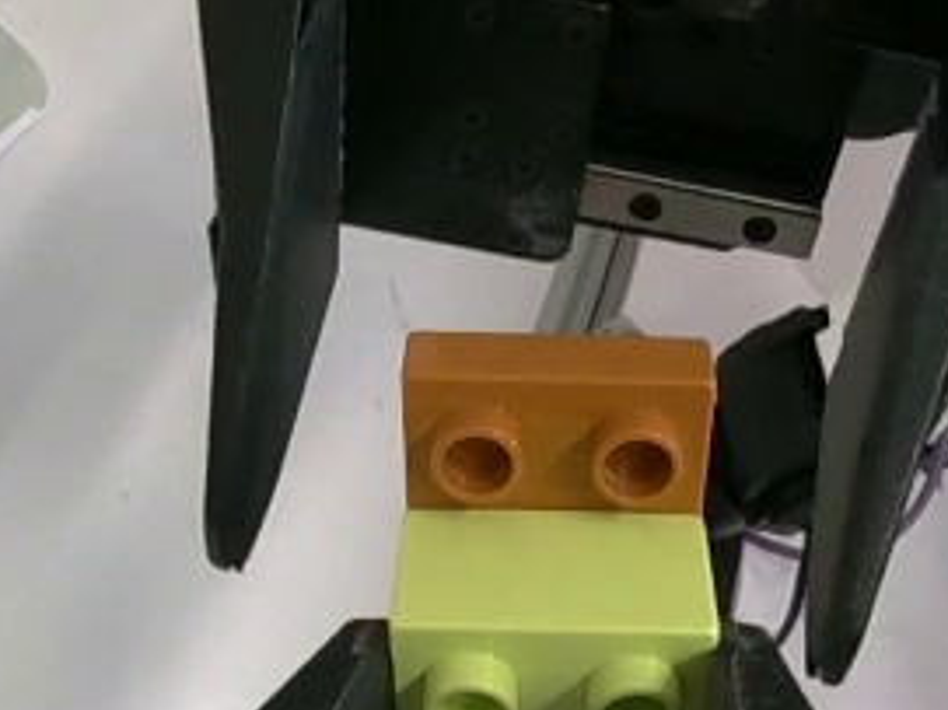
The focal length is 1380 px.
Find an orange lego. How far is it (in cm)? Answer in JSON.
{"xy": [554, 424], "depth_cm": 14.2}
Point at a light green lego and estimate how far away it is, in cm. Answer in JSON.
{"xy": [547, 708], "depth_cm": 11.7}
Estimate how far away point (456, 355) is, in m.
0.144
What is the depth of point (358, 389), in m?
0.586
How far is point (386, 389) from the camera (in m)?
0.599
